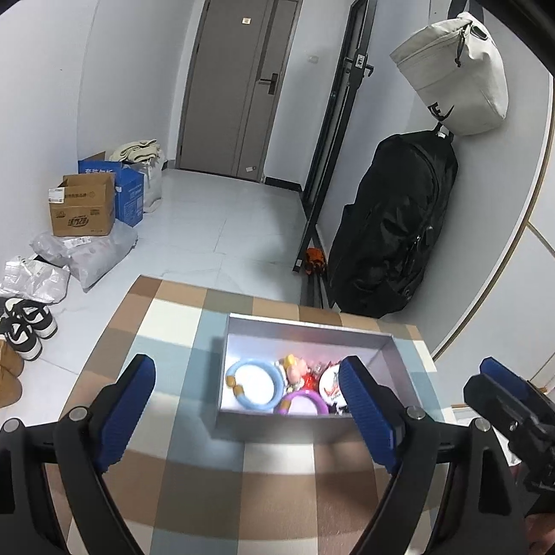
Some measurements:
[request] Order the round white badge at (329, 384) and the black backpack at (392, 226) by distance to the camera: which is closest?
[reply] the round white badge
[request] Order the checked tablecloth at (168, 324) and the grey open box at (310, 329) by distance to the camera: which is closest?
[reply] the grey open box
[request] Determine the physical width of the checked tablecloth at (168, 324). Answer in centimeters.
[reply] roughly 6.4 centimeters
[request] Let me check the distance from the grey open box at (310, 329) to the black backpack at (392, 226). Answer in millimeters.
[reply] roughly 332 millimeters
